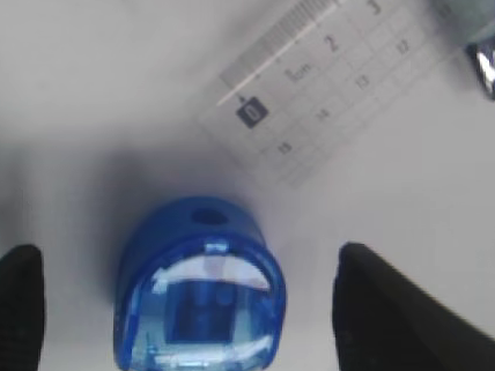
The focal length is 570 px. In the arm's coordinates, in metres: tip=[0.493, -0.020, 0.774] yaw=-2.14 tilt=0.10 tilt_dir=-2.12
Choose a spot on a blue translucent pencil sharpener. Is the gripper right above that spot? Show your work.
Blue translucent pencil sharpener: pixel (200, 299)
Spot straight below the gripper: (190, 286)
Gap right in the picture ≈ 0.002 m
Gap up in the picture ≈ -0.001 m
Picture right, in the arm's axes = (cos(yaw), sin(yaw)) = (cos(-2.14), sin(-2.14)) = (-0.539, -0.842)
Picture up, in the arm's axes = (-sin(yaw), cos(yaw)) = (0.842, -0.539)
Move = gap right × picture right + gap up × picture up = 0.002 × (-0.539, -0.842) + (-0.001) × (0.842, -0.539) = (-0.002, -0.001) m
Target = tip + move = (0.493, -0.020) + (-0.002, -0.001) = (0.491, -0.021) m
Distance to move = √((-0.002)² + (-0.001)²) = 0.002 m
Lined up (within 0.02 m)? 0.002 < 0.02, so yes
